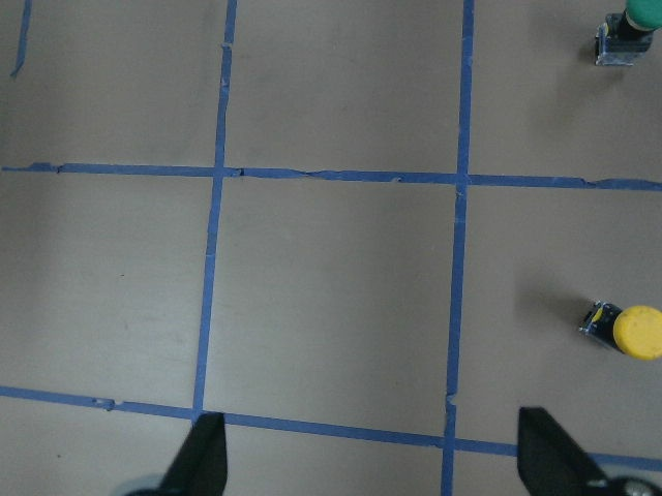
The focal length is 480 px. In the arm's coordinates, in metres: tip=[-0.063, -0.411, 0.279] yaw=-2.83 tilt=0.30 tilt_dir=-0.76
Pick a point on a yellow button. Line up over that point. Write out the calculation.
Yellow button: pixel (637, 326)
Where the gripper would land: (396, 357)
Gap right in the image ≈ 0.175 m
Gap up in the image ≈ 0.025 m
Image right, in the arm's axes = (cos(yaw), sin(yaw)) = (cos(-2.83), sin(-2.83)) = (-0.952, -0.307)
Image up, in the arm's axes = (-sin(yaw), cos(yaw)) = (0.307, -0.952)
Move = gap right * image right + gap up * image up = 0.175 * (-0.952, -0.307) + 0.025 * (0.307, -0.952) = (-0.159, -0.078) m
New position = tip + move = (-0.063, -0.411) + (-0.159, -0.078) = (-0.222, -0.489) m
Length of the move = sqrt((-0.159)^2 + (-0.078)^2) = 0.177 m
Lined up before moving (within 0.02 m)? 0.177 >= 0.02, so no
